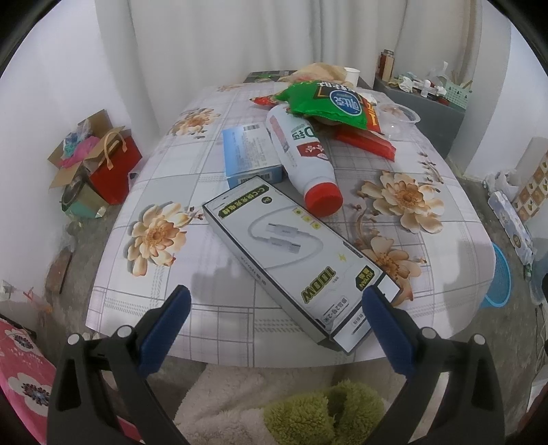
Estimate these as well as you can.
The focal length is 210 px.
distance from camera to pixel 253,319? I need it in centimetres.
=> approximately 18.5 centimetres
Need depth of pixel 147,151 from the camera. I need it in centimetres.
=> approximately 111.6 centimetres
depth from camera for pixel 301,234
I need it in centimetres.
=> approximately 19.8 centimetres
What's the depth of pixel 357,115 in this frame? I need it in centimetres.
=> approximately 26.5 centimetres
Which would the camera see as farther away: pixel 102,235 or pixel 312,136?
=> pixel 102,235
